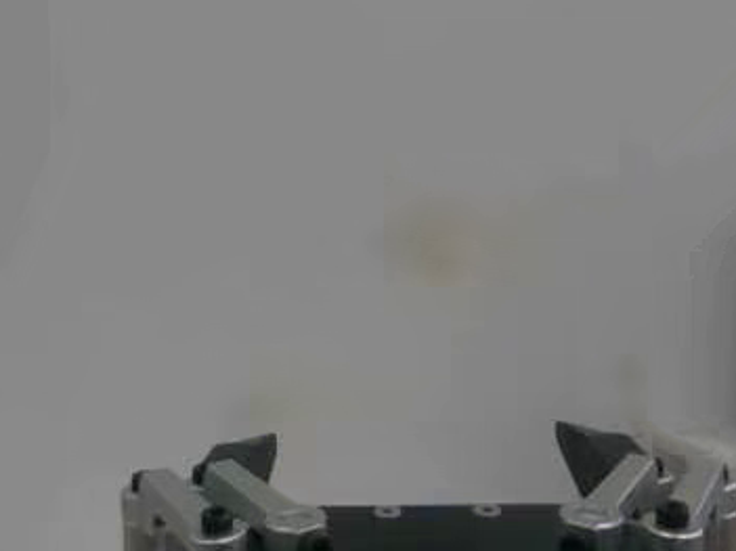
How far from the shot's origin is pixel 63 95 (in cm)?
63.3

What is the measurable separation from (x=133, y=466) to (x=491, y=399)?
341mm

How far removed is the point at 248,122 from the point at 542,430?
40.6cm

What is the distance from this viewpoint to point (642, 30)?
2.223 ft

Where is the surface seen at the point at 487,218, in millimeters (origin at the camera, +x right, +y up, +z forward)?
(115, 54, 664)

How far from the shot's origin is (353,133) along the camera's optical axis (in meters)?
0.654

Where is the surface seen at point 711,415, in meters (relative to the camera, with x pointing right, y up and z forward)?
(0.347, -0.142, 0.683)

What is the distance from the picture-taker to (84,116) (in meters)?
0.635

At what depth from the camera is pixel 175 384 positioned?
641mm

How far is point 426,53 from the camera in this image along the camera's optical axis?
65.9cm

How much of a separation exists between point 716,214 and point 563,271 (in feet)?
0.561

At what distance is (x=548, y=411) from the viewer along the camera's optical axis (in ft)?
2.194

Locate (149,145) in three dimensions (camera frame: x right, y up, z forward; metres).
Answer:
(-0.199, 0.119, 0.639)

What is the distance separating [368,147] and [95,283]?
11.03 inches

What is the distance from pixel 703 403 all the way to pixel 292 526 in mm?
646

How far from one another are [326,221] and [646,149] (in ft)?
1.069

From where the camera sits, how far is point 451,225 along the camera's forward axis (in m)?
0.662

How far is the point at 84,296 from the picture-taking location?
0.635 meters
